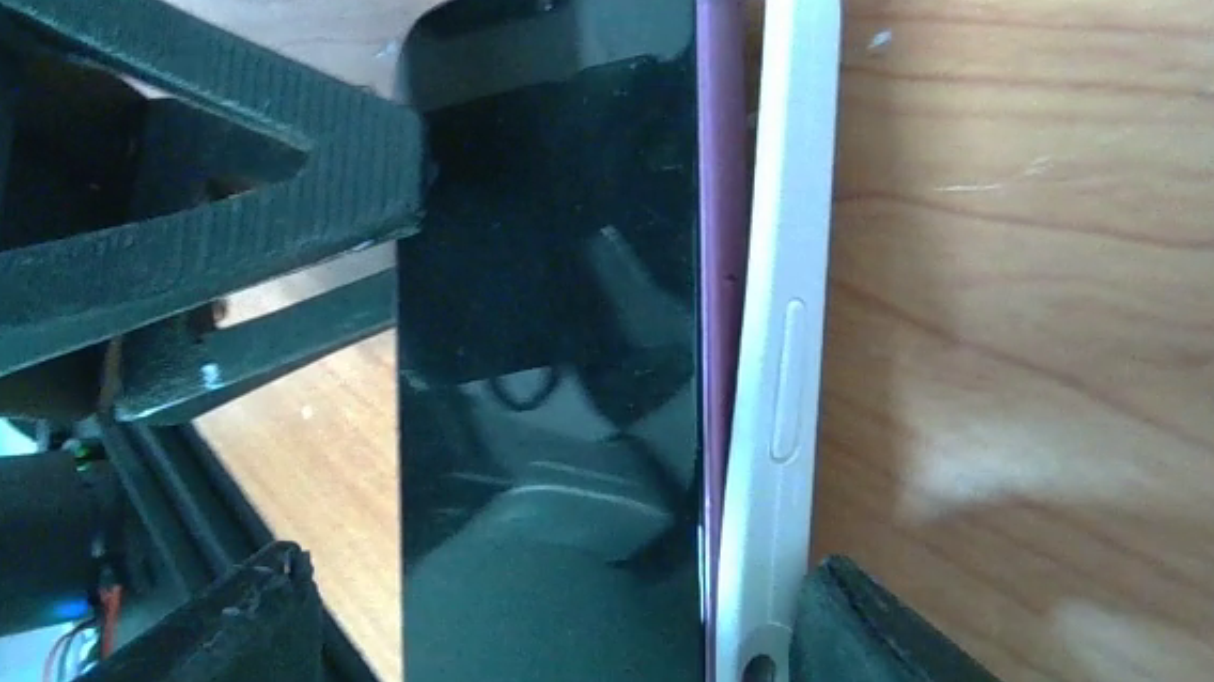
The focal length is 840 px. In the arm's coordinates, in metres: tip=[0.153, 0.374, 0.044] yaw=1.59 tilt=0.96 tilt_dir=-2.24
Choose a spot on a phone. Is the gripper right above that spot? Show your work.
Phone: pixel (550, 326)
Where the gripper would land: (619, 567)
Offset right in the picture ≈ -0.011 m
Offset up in the picture ≈ 0.029 m
Picture right, in the arm's axes = (cos(yaw), sin(yaw)) = (cos(1.59), sin(1.59)) = (-0.019, 1.000)
Picture up, in the arm's axes = (-sin(yaw), cos(yaw)) = (-1.000, -0.019)
Move = offset right × picture right + offset up × picture up = -0.011 × (-0.019, 1.000) + 0.029 × (-1.000, -0.019) = (-0.029, -0.012) m
New position = tip + move = (0.153, 0.374) + (-0.029, -0.012) = (0.124, 0.362) m
Length of the move = √((-0.029)² + (-0.012)²) = 0.031 m
Lined up (within 0.02 m)? 0.031 ≥ 0.02, so no
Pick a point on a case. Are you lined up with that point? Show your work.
Case: pixel (789, 326)
Where the gripper would land: (619, 567)
Offset right in the picture ≈ 0.020 m
Offset up in the picture ≈ 0.029 m
Picture right, in the arm's axes = (cos(yaw), sin(yaw)) = (cos(1.59), sin(1.59)) = (-0.019, 1.000)
Picture up, in the arm's axes = (-sin(yaw), cos(yaw)) = (-1.000, -0.019)
Move = offset right × picture right + offset up × picture up = 0.020 × (-0.019, 1.000) + 0.029 × (-1.000, -0.019) = (-0.029, 0.019) m
New position = tip + move = (0.153, 0.374) + (-0.029, 0.019) = (0.124, 0.393) m
Length of the move = √((-0.029)² + 0.019²) = 0.035 m
Lined up (within 0.02 m)? 0.035 ≥ 0.02, so no
